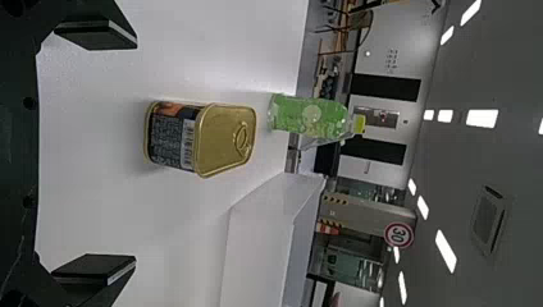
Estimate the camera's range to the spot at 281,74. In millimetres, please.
489 mm
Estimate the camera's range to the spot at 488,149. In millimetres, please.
4036 mm
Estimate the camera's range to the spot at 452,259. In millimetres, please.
4418 mm
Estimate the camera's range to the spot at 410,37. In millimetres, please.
7631 mm
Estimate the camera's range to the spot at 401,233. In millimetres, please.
4618 mm
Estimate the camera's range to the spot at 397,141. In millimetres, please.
8318 mm
